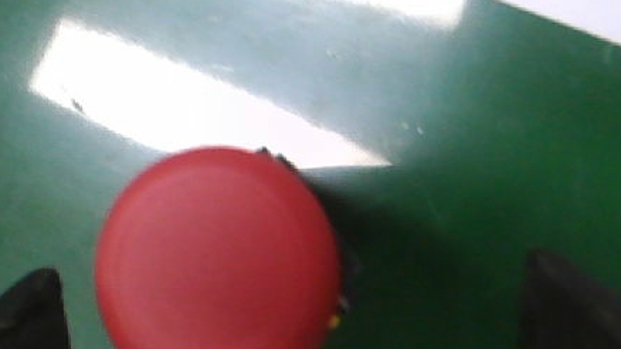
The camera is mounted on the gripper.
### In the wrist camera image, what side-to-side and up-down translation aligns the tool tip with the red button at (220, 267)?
1.3 centimeters left, 1.3 centimeters up.

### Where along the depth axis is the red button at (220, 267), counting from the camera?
10.6 centimeters.

